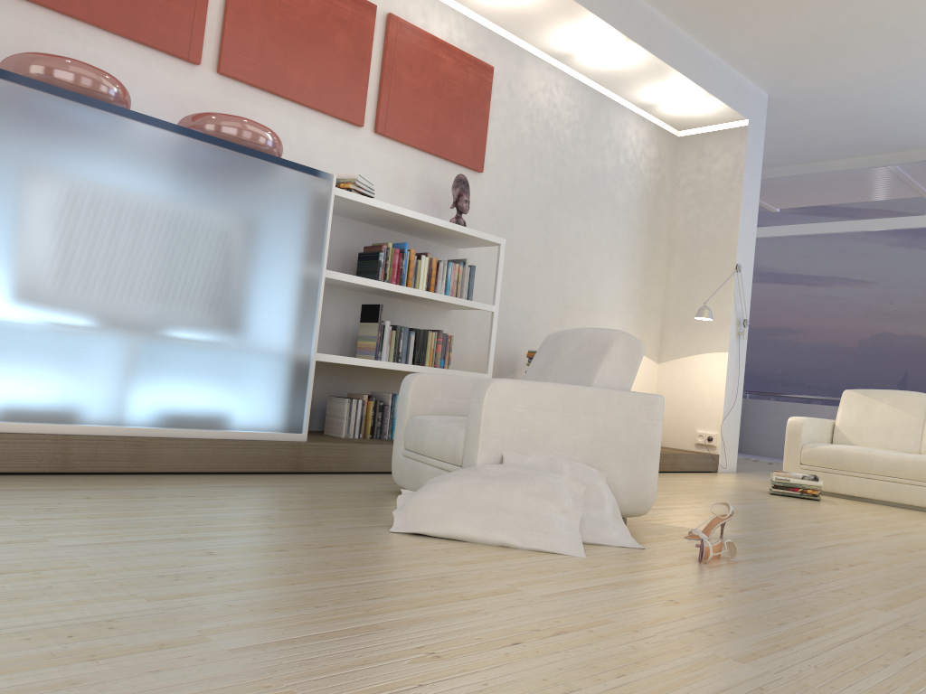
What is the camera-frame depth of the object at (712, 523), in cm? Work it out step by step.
Edges: (724, 502), (692, 539)
Actual size parallel to the image plane ≈ 20.4 cm
Size in the image = √((724 - 692)² + (539 - 502)²) = 49 px
Focal length ≈ 800 px
Distance from the camera = focal length × actual size / size in the image = 800 × 20.4 / 49 = 333.1 cm
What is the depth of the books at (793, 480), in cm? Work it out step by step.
Edges: (770, 476), (822, 482)
Actual size parallel to the image plane ≈ 36.8 cm
Size in the image = √((822 - 770)² + (482 - 476)²) = 52 px
Distance from the camera = focal length × actual size / size in the image = 800 × 36.8 / 52 = 566.2 cm
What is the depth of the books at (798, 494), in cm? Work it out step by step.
Edges: (770, 489), (820, 496)
Actual size parallel to the image plane ≈ 35.8 cm
Size in the image = √((820 - 770)² + (496 - 489)²) = 50 px
Distance from the camera = focal length × actual size / size in the image = 800 × 35.8 / 50 = 572.8 cm
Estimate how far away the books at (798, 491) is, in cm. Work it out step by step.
Edges: (770, 488), (820, 493)
Actual size parallel to the image plane ≈ 35.2 cm
Size in the image = √((820 - 770)² + (493 - 488)²) = 50 px
Distance from the camera = focal length × actual size / size in the image = 800 × 35.2 / 50 = 563.2 cm
